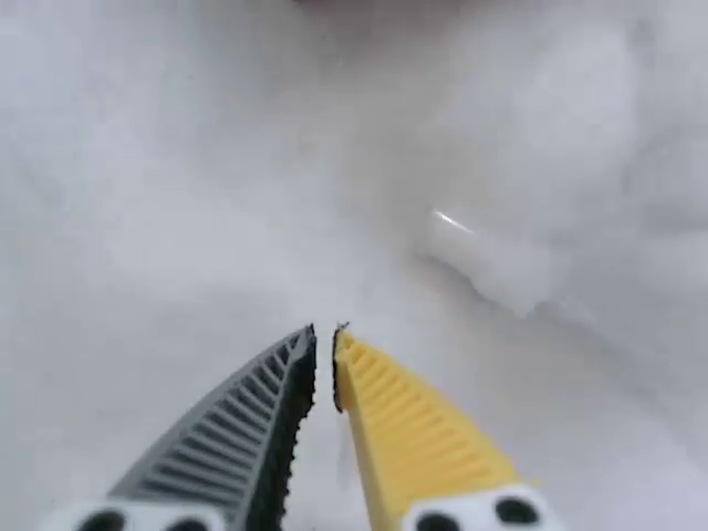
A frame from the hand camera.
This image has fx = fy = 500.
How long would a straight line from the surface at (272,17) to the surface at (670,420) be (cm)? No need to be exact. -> 19
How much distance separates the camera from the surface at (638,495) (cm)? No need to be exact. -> 17
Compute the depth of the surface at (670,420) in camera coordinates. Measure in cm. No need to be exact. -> 17
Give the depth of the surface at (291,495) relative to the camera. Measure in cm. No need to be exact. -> 18
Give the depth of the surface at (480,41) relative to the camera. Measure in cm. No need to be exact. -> 17
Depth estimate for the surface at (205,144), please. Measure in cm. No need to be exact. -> 17
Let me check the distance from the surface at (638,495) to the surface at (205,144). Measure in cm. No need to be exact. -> 19
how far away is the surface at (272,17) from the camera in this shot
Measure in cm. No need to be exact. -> 17
